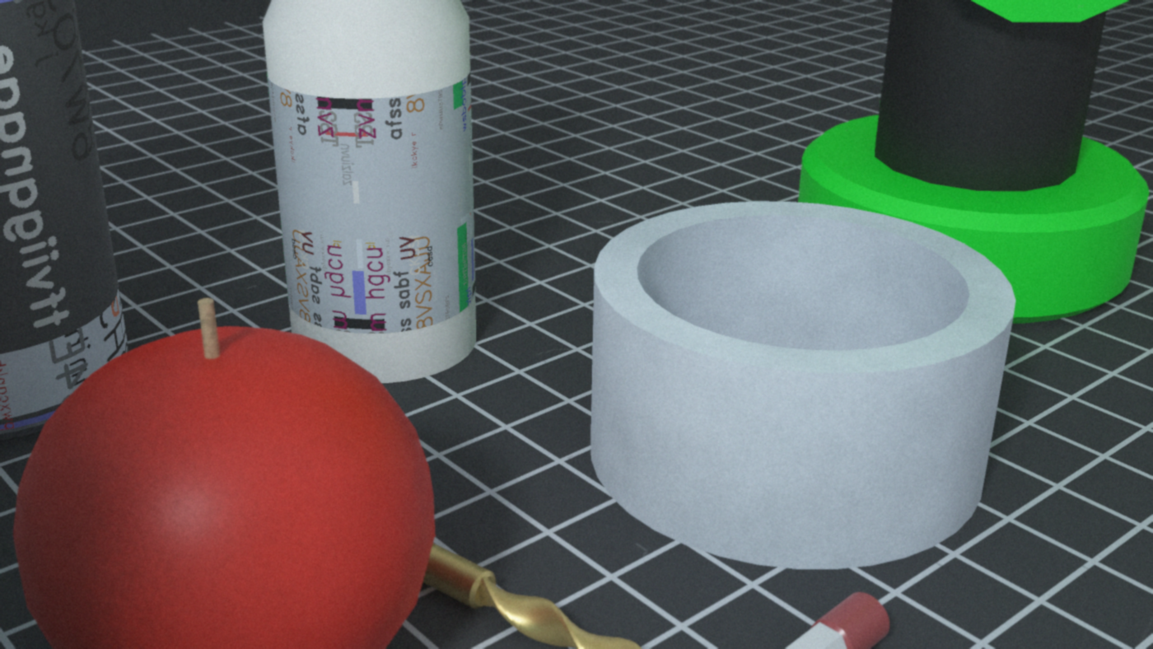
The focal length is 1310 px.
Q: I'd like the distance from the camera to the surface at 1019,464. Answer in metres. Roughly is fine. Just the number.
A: 0.32
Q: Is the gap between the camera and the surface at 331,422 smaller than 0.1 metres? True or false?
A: False.
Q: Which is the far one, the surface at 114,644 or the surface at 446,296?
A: surface at 446,296
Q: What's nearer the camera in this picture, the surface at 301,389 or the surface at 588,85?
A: surface at 301,389
